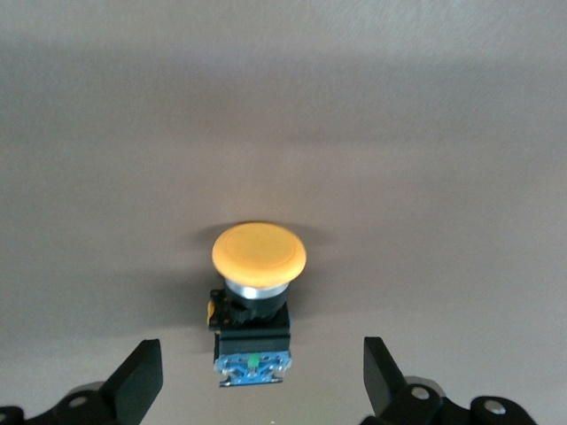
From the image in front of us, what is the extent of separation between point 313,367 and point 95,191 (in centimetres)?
15.8

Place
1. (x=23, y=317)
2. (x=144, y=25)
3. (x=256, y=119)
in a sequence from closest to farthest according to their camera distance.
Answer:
1. (x=144, y=25)
2. (x=256, y=119)
3. (x=23, y=317)

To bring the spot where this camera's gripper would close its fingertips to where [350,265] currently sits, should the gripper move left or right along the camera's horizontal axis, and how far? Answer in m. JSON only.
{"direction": "right", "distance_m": 0.044}

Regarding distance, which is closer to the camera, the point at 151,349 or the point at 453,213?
the point at 151,349

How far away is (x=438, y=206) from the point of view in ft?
0.560

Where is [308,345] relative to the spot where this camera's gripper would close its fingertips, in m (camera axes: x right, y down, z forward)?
(0.024, 0.014, 0.038)

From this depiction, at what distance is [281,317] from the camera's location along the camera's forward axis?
15.8 centimetres

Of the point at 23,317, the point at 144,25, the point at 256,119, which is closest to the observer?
the point at 144,25

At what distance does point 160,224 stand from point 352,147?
8.9cm

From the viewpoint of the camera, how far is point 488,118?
15.2 cm

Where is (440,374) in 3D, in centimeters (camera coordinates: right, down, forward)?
(10.9, 11.2, 24.1)

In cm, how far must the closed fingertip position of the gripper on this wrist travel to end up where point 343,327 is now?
5.6

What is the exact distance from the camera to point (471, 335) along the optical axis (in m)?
0.226

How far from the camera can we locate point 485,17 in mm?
132

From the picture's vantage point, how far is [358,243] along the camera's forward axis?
0.568 ft

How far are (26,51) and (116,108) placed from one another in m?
0.030

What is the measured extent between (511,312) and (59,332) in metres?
0.264

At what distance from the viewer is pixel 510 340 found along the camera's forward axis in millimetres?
237

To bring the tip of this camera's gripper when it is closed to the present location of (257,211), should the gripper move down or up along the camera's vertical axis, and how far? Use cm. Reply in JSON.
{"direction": "up", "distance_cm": 6.5}

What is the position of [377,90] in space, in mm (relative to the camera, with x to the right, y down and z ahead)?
(37, -51, 138)

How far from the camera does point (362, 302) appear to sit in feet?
0.634

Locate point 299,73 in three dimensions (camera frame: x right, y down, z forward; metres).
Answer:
(0.005, -0.054, 0.129)

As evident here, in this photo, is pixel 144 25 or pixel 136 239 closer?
pixel 144 25

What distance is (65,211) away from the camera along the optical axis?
13.8 cm

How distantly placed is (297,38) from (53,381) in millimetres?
206

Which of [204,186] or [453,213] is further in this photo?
[453,213]

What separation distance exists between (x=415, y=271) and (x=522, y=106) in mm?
94
